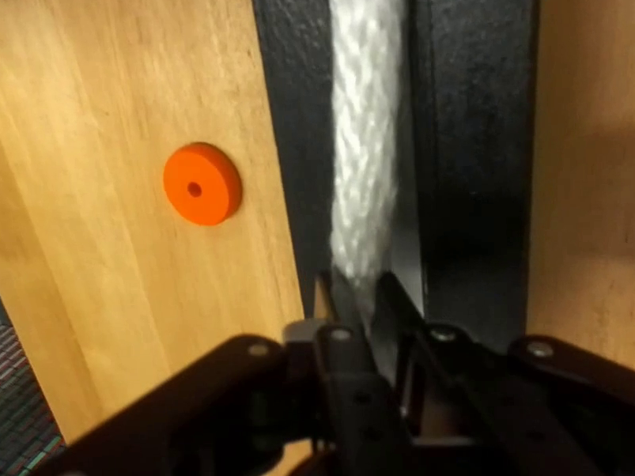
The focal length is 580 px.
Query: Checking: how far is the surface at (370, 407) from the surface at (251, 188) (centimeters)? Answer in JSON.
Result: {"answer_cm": 17.4}
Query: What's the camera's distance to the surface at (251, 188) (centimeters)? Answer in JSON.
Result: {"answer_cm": 25.9}
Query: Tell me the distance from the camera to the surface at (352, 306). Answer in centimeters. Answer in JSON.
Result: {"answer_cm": 15.5}
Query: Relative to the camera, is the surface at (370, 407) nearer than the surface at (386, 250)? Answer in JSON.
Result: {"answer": true}
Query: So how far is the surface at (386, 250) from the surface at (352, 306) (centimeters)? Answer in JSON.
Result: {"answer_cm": 1.9}
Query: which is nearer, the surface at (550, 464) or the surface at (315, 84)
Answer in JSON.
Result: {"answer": "surface at (550, 464)"}
